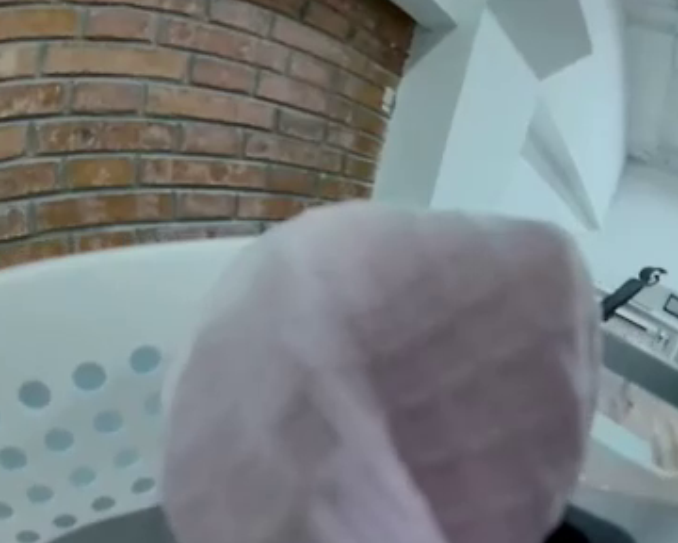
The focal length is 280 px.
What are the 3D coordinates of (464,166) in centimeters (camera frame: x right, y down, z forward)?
(30.5, -27.7, 67.2)

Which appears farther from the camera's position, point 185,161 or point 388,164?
point 388,164

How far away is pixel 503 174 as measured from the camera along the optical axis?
795 mm

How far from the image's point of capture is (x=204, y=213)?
550mm

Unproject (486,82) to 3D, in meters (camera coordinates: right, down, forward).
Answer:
(0.335, -0.488, 0.600)

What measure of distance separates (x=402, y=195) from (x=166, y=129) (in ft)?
1.706

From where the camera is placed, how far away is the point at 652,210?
2.912 m

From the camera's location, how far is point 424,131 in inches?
25.61

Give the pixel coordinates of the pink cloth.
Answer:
(379,444)

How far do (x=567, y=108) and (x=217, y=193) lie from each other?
1558 millimetres

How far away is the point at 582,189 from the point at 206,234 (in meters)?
2.670

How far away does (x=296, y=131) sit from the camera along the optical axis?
601mm

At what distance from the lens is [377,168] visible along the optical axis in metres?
0.764

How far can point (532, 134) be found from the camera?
120.4cm

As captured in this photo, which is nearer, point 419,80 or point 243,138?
point 243,138

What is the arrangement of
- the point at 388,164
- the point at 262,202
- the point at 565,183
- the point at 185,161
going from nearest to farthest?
the point at 185,161, the point at 262,202, the point at 388,164, the point at 565,183

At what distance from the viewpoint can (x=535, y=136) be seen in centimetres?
121.3

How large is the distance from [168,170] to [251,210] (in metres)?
0.178
